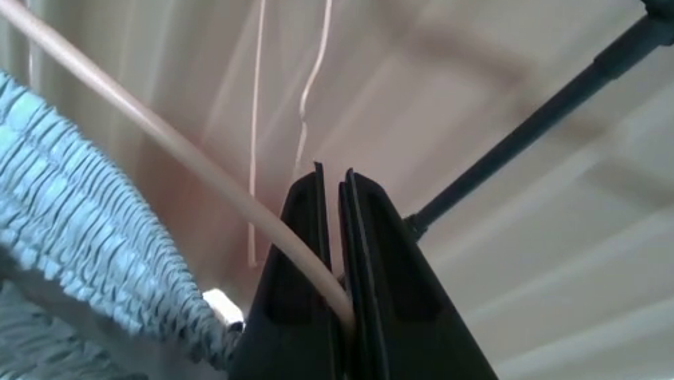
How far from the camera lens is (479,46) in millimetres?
579

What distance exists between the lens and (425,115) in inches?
26.36

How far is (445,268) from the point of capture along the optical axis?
91.5 centimetres

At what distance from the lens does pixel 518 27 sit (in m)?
0.55

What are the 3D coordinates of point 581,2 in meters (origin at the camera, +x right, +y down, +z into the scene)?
(0.278, -0.215, 0.523)

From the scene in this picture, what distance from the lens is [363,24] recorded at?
0.57 metres

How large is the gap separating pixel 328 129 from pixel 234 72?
172 mm

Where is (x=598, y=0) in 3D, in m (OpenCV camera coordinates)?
(0.295, -0.214, 0.519)

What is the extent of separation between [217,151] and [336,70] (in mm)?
292

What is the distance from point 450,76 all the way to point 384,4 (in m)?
0.14

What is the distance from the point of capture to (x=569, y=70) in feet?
1.93

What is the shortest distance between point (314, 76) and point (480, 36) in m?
0.23

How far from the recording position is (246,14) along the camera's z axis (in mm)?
574

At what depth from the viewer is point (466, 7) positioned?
543mm

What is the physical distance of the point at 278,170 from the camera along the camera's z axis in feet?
2.65

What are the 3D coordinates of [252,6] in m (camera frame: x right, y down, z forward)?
(-0.112, -0.240, 0.566)

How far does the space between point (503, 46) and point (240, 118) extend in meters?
0.41

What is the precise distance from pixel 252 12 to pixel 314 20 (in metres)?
0.08
